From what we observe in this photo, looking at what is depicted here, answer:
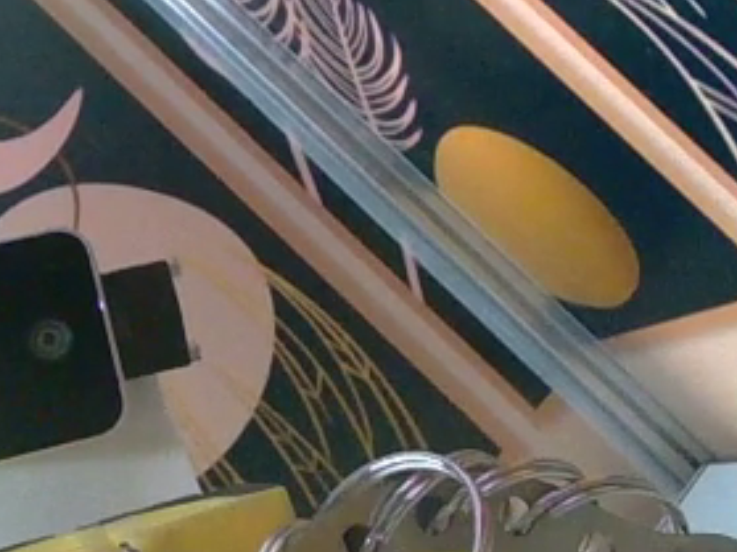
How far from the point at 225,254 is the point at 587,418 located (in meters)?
0.32

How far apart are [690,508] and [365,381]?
0.824 ft

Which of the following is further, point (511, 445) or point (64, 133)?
point (511, 445)

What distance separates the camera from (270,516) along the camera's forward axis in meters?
0.13

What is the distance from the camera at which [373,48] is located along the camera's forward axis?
30.09 inches

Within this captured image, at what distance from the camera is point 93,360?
197 mm

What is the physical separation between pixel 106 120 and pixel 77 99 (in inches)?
1.16

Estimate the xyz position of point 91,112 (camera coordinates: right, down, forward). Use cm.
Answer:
(-22.5, -13.3, 82.2)

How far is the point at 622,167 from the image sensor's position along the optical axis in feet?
2.24

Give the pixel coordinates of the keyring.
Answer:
(418,511)

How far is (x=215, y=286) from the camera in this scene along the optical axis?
0.82 m

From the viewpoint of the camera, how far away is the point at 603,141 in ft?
2.22

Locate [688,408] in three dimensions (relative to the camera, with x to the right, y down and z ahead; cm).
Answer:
(24.2, 10.1, 85.5)

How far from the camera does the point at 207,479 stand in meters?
0.79

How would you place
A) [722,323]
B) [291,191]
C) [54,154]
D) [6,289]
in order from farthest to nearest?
1. [291,191]
2. [54,154]
3. [722,323]
4. [6,289]

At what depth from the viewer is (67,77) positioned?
2.693 feet

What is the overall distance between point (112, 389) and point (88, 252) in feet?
0.09

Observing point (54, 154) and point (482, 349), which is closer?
point (54, 154)
